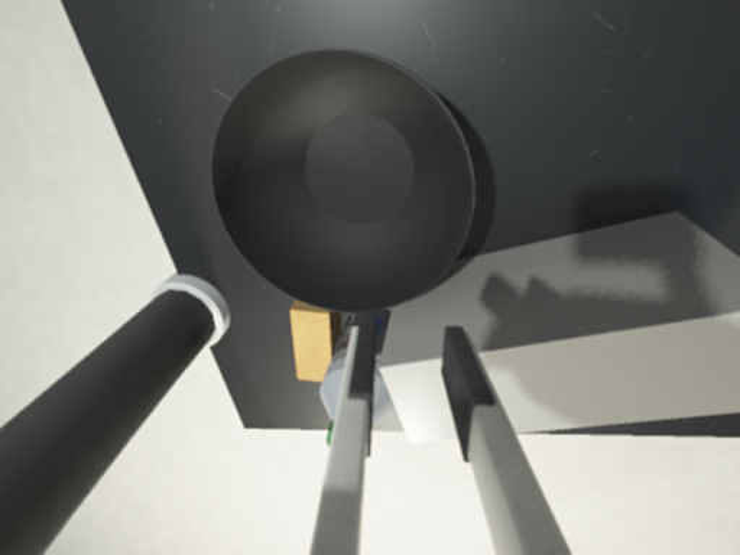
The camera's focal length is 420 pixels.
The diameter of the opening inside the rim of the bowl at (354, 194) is 0.196 meters.
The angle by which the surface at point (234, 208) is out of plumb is 8 degrees.
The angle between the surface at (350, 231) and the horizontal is 34 degrees.
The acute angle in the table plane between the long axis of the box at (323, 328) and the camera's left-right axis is 90 degrees.
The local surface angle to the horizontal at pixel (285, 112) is 45 degrees.
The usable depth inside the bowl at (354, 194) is 0.082 meters.
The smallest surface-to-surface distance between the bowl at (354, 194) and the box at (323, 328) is 0.032 meters.
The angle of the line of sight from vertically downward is 31 degrees.
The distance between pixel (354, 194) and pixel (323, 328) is 0.134 meters.
